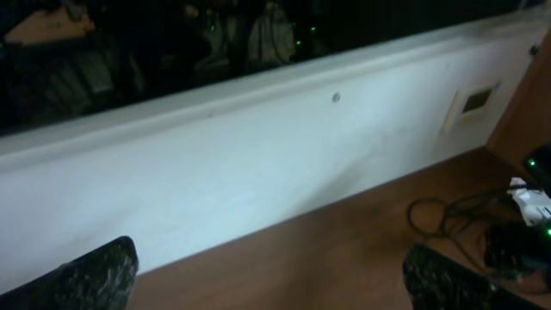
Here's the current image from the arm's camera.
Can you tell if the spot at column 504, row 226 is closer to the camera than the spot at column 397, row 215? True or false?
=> True.
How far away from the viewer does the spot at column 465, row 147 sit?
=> 0.851 meters from the camera.
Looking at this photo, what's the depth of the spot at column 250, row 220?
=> I'd say 0.673 meters.
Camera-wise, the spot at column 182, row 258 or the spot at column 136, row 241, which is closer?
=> Should be the spot at column 136, row 241.
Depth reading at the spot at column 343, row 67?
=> It's roughly 0.511 meters from the lens.
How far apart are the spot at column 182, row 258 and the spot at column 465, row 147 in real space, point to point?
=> Just about 0.868 meters.
